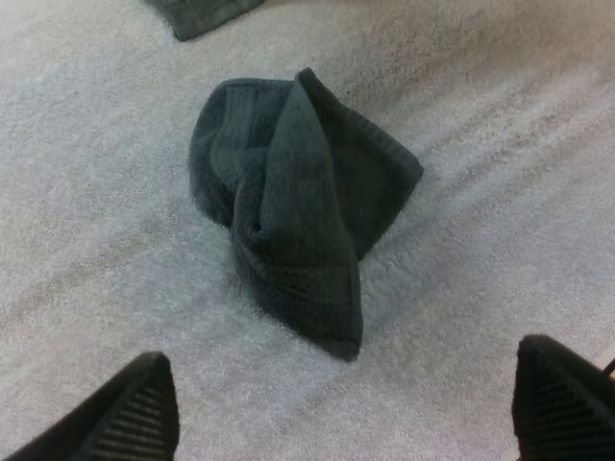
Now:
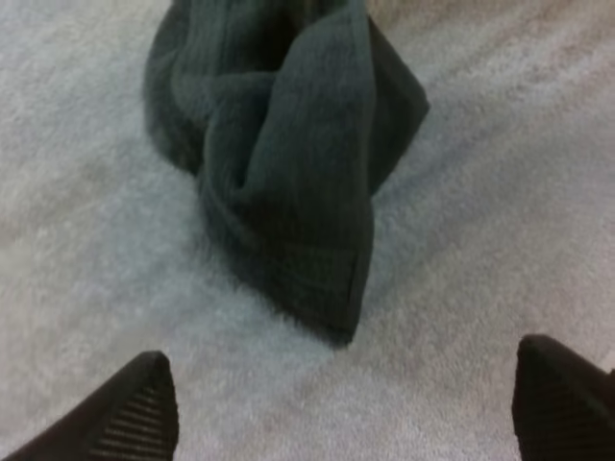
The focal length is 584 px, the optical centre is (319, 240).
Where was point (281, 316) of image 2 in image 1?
[296, 341]
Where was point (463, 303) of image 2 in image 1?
[450, 332]
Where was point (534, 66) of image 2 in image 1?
[516, 134]
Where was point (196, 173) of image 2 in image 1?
[230, 226]
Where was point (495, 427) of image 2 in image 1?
[475, 436]
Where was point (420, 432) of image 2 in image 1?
[410, 439]
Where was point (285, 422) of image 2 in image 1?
[298, 427]
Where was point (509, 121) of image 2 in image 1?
[494, 181]
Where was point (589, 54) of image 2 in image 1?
[567, 122]
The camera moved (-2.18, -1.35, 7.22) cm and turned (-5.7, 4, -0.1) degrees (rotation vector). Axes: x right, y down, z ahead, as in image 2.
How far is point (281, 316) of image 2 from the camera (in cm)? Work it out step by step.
Same point in image 1: (296, 341)
Lens distortion: small
Without the rotation = (296, 341) rotated by (5.7, -4, 0.1) degrees = (255, 282)
Disparity in y = 282 - 316 = -34 px
Pixels from centre = 282 - 240 = 42 px
Depth = (focal length * move down - pixels from centre * move ahead) / disparity = (584 * (-1.35) - 42 * 7.22) / (-34) = (-788.4 - 303.24) / (-34) = -1091.64 / (-34) = 32.1 cm
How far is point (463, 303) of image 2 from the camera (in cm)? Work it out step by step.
Same point in image 1: (450, 332)
Lens distortion: small
Without the rotation = (450, 332) rotated by (5.7, -4, 0.1) degrees = (406, 273)
Disparity in x = 406 - 463 = -57 px
Pixels from centre = 406 - 319 = 87 px
Depth = (focal length * move right - pixels from centre * move ahead) / disparity = (584 * (-2.18) - 87 * 7.22) / (-57) = (-1273.12 - 628.14) / (-57) = -1901.26 / (-57) = 33.4 cm
